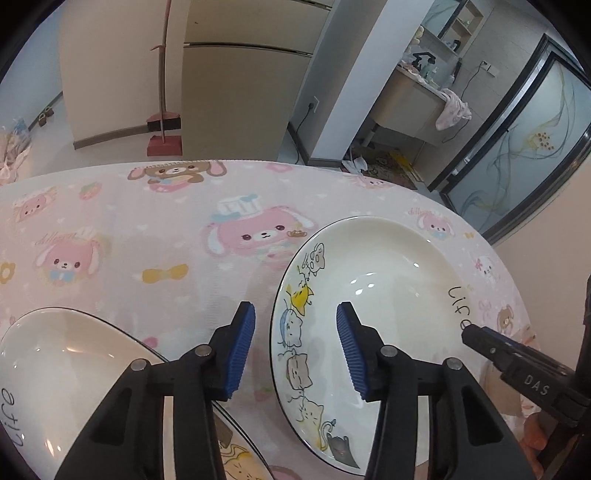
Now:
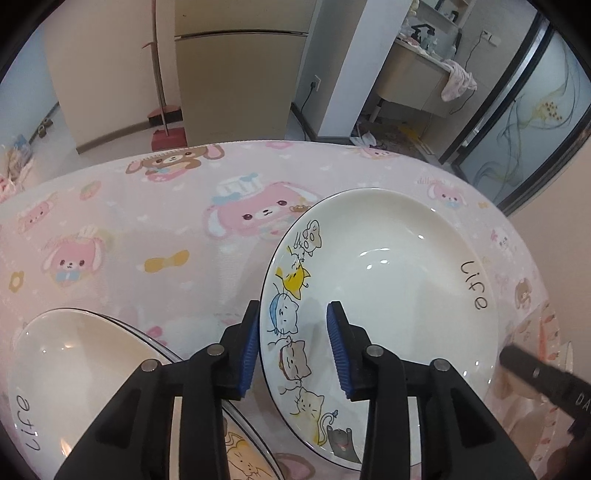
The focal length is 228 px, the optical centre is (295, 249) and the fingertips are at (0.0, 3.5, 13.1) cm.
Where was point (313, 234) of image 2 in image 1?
[319, 256]
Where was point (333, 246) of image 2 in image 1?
[335, 268]
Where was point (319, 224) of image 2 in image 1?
[324, 247]
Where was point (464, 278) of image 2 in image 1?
[451, 302]
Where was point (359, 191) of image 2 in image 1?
[360, 219]
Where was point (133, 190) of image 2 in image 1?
[134, 197]
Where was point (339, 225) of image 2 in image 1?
[341, 248]
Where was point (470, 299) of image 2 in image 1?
[456, 321]
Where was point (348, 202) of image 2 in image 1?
[351, 228]
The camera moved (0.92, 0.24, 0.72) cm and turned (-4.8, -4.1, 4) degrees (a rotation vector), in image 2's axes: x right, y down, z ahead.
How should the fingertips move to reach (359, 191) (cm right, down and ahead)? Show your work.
Same point in image 1: (360, 219)
Lens distortion: too large to triangulate
Depth by eye: about 15.7 cm
Right of the camera: about 4.6 cm
Down from the camera: about -4.2 cm
Offset = (right, down, depth) - fingertips = (4.6, -4.2, 15.7) - (0.0, 3.5, 13.1) = (4.6, -7.7, 2.6) cm
Between the fingers? no
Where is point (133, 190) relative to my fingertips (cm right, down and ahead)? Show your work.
Same point in image 1: (134, 197)
Lens distortion: too large to triangulate
Depth by eye: about 15.5 cm
Right of the camera: about -14.0 cm
Down from the camera: about -5.1 cm
Offset = (right, down, depth) - fingertips = (-14.0, -5.1, 15.5) - (0.0, 3.5, 13.1) = (-14.0, -8.6, 2.4) cm
Between the fingers? no
